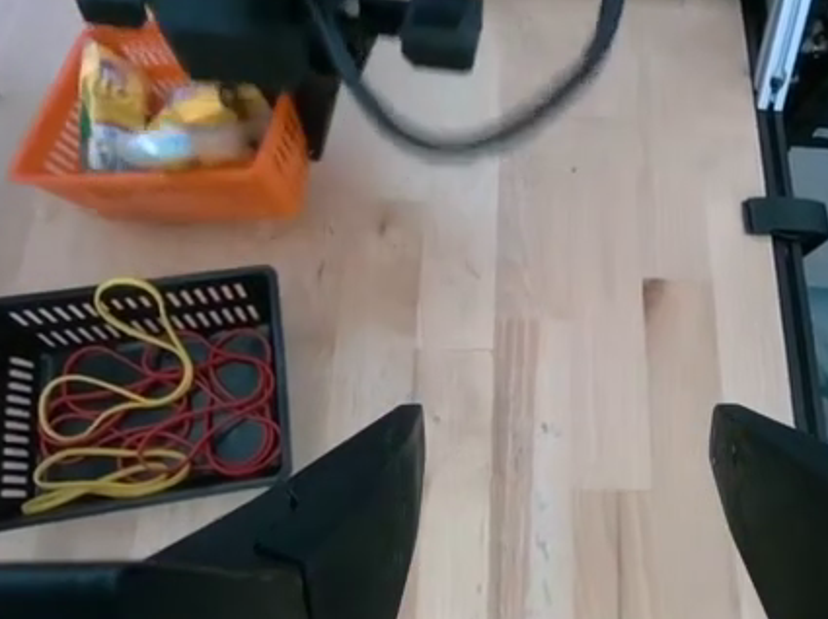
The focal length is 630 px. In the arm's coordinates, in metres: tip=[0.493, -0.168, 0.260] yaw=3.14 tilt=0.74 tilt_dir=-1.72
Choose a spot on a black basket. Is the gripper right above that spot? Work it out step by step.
Black basket: pixel (112, 398)
Spot straight below the gripper: (465, 525)
Offset right in the image ≈ -0.196 m
Offset up in the image ≈ 0.066 m
Image right, in the arm's axes = (cos(yaw), sin(yaw)) = (cos(3.14), sin(3.14)) = (-1.000, 0.002)
Image up, in the arm's axes = (-sin(yaw), cos(yaw)) = (-0.002, -1.000)
Move = offset right × image right + offset up × image up = -0.196 × (-1.000, 0.002) + 0.066 × (-0.002, -1.000) = (0.196, -0.066) m
New position = tip + move = (0.493, -0.168) + (0.196, -0.066) = (0.689, -0.234) m
Length of the move = √(0.196² + (-0.066)²) = 0.207 m
Lined up (within 0.02 m)? 0.207 ≥ 0.02, so no
